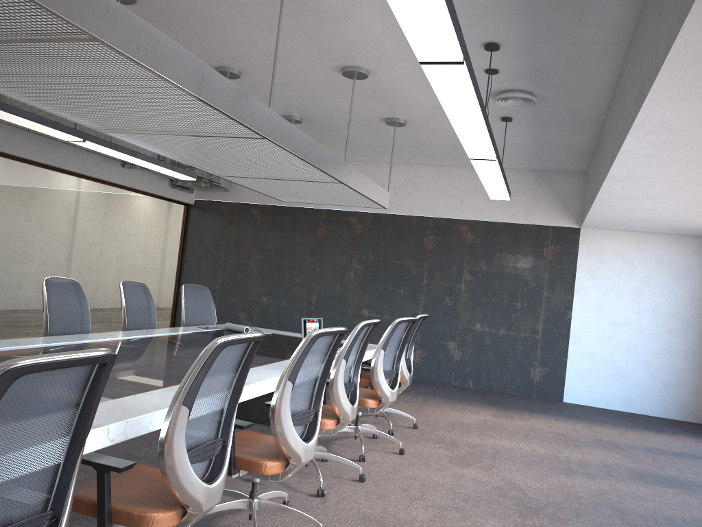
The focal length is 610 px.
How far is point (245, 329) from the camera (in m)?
6.432
